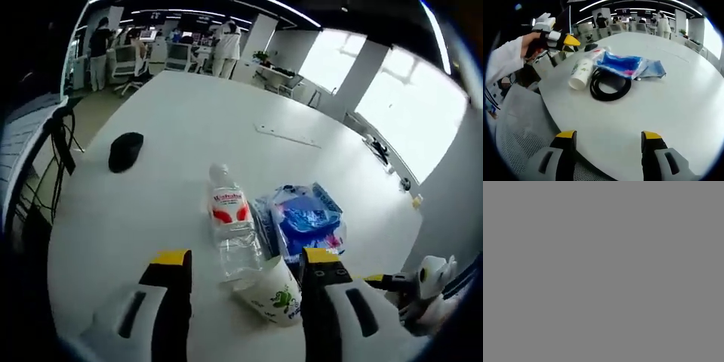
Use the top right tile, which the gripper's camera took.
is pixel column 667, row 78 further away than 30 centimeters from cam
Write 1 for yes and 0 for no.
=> 0
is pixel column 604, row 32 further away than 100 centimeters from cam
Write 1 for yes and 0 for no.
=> 1
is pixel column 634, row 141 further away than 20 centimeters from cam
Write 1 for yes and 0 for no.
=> 0
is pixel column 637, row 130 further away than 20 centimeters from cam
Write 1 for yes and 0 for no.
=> 0
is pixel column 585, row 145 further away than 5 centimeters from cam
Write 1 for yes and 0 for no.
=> 1
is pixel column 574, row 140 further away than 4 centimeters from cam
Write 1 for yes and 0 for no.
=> 1
